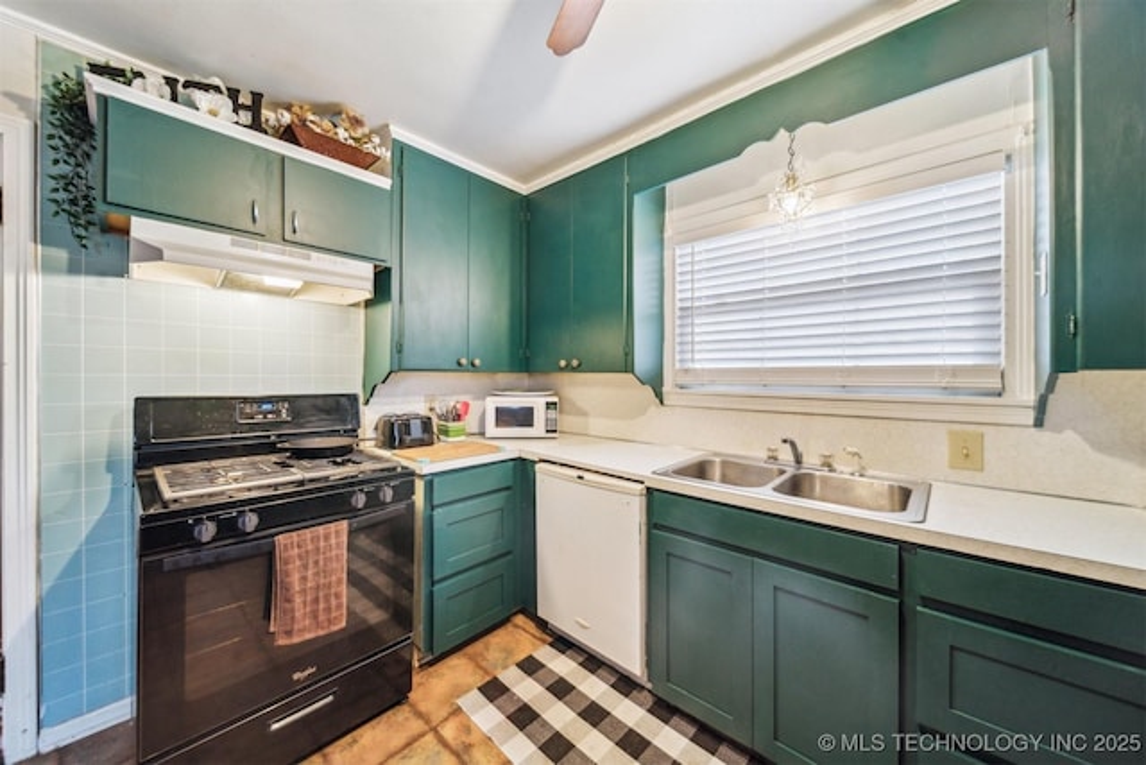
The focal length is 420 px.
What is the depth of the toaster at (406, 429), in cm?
216.0
